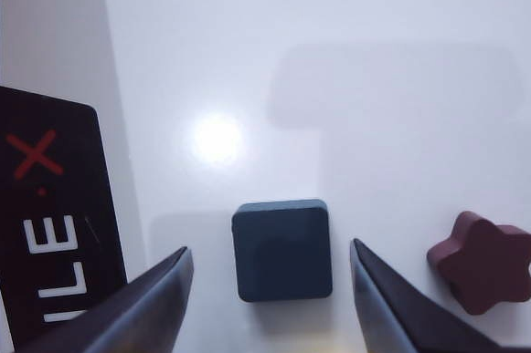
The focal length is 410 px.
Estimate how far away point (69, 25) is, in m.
0.178
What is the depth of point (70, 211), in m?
0.188
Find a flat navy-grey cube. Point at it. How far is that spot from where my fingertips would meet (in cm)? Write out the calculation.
Where the fingertips would meet: at (270, 255), depth ≈ 13.7 cm
Flat navy-grey cube: at (281, 251), depth ≈ 13.6 cm
Forward = object depth − fingertip depth = 13.6 − 13.7 = -0.1 cm
Right of the fingertips ≈ 0.4 cm
Down from the fingertips ≈ -0.1 cm
Total distance = √(forward² + right² + down²) = √((-0.1)² + 0.4² + (-0.1)²) = 0.4 cm
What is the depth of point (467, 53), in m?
0.136
